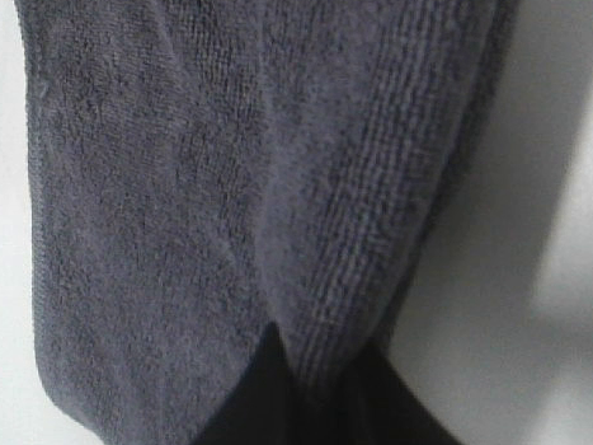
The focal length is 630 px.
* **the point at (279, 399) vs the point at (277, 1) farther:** point at (277, 1)
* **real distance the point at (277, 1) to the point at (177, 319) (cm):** 8.9
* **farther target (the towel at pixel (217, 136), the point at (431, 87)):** towel at pixel (217, 136)
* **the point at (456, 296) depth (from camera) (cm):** 12.9
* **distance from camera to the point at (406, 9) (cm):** 9.6
